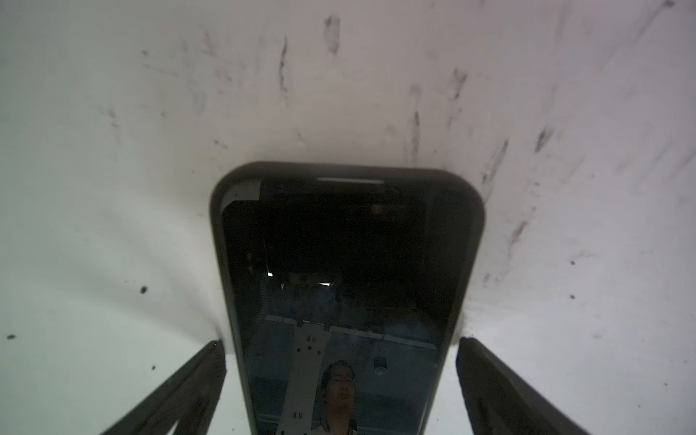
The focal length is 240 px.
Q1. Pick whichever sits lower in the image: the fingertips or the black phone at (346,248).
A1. In the image, the fingertips appear lower than the black phone at (346,248).

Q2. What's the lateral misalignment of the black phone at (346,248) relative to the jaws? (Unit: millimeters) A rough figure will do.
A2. Looks like 2 mm right.

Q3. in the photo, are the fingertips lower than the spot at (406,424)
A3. No.

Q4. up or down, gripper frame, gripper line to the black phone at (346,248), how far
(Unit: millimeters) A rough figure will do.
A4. Jog 43 mm up.

